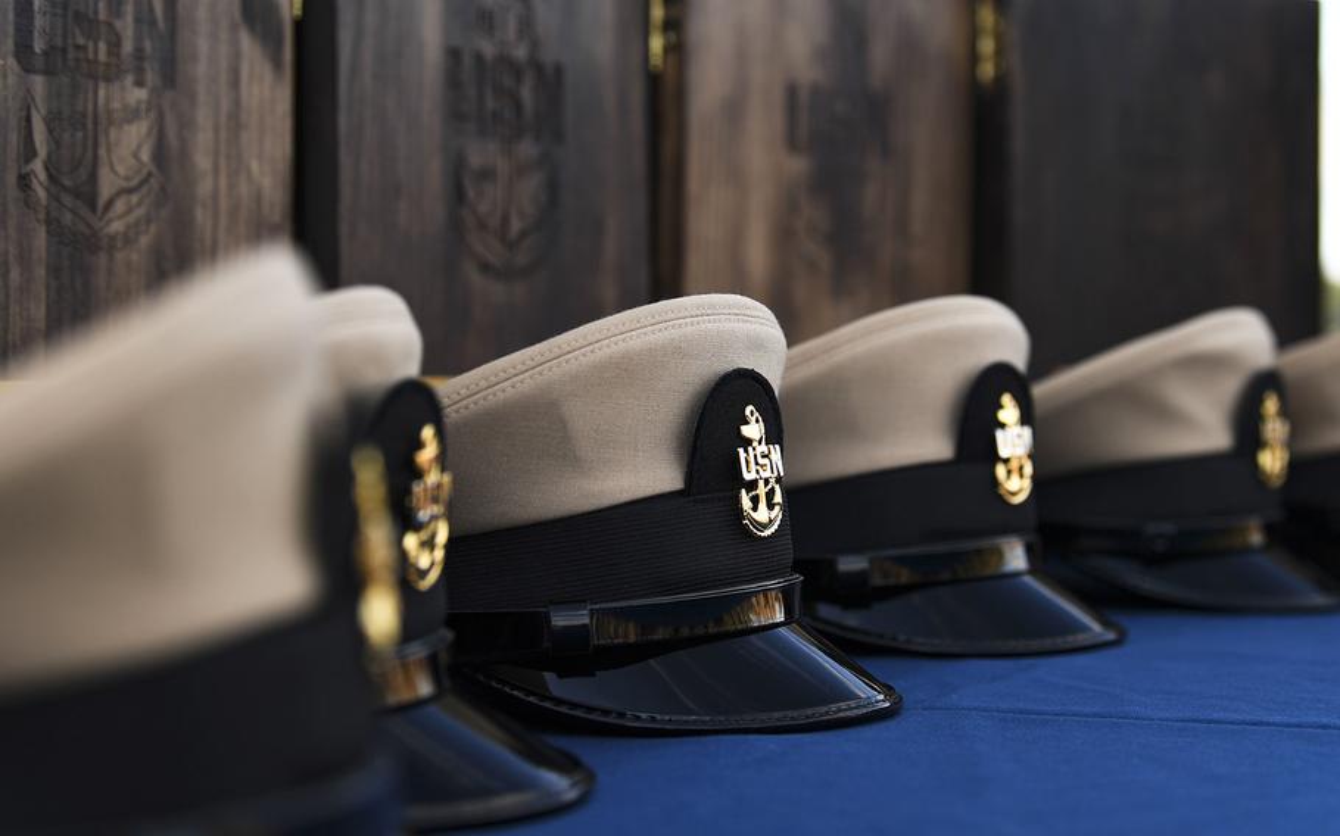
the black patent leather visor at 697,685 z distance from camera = 77 cm
